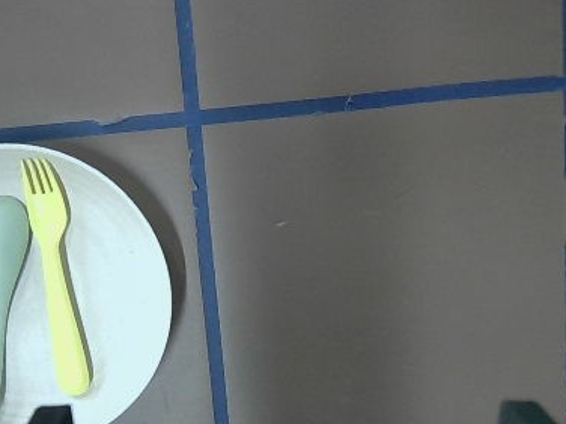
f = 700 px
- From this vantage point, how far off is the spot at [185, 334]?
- approx. 467 millimeters
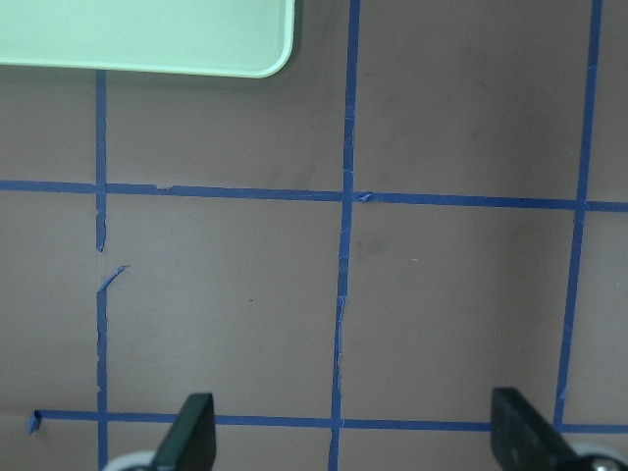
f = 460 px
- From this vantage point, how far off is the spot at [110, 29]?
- approx. 432 millimeters
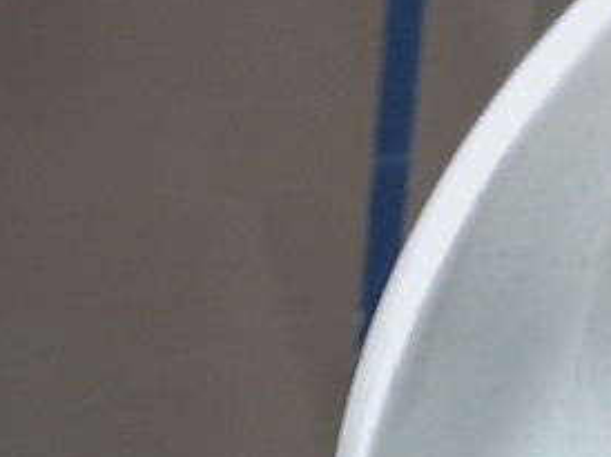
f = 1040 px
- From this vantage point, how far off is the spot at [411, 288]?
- approx. 134 millimeters
